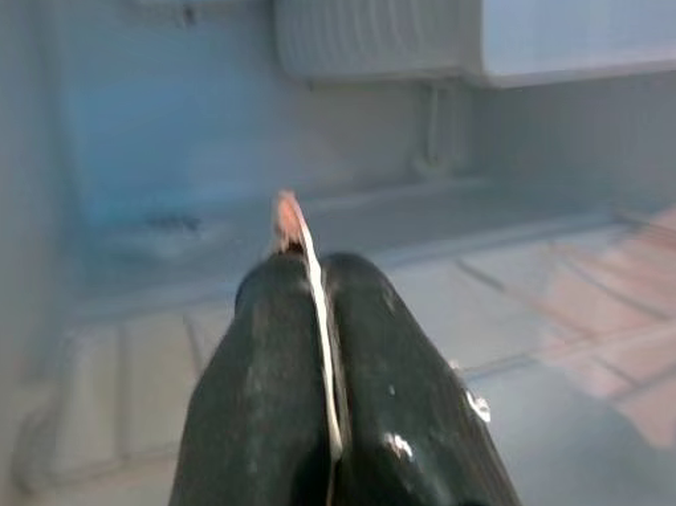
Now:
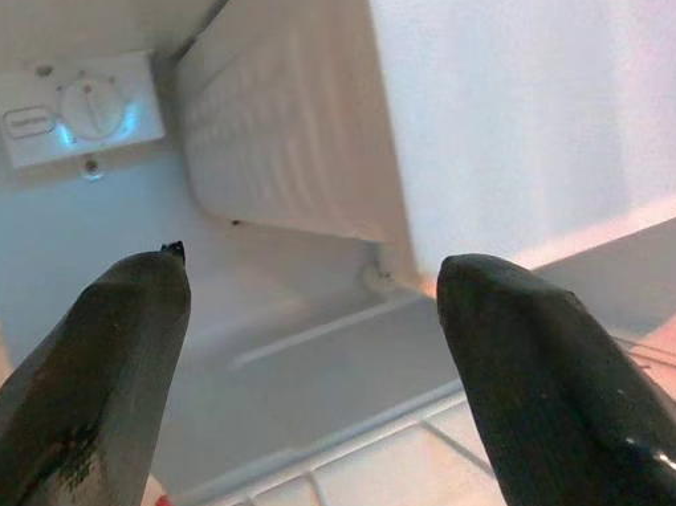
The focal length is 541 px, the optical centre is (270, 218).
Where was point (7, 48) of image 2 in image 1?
out of view
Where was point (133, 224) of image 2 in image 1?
[219, 73]
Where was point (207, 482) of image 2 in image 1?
hidden
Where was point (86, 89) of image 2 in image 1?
out of view
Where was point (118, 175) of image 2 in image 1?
[213, 25]
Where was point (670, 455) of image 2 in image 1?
on the gripper
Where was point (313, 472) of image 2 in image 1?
hidden
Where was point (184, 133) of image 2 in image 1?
out of view
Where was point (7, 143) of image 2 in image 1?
out of view
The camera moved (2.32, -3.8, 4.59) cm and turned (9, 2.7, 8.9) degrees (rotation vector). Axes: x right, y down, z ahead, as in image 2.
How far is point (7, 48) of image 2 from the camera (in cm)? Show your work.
Match in image 1: out of view, so can't triangulate
Estimated depth ≈ 24.0 cm
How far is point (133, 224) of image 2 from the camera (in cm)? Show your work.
Match in image 1: (219, 73)
Lens distortion: small
Corrected for the turn = (219, 73) rotated by (-9, -2.7, -8.9) degrees = (180, 171)
Disparity in y = 171 - 224 = -53 px
Pixels from centre = 171 - 218 = -47 px
Depth = (focal length * move down - pixels from centre * move ahead) / disparity = (541 * (-3.8) - (-47) * 4.59) / (-53) = (-2055.8 - (-215.73)) / (-53) = -1840.07 / (-53) = 34.7 cm
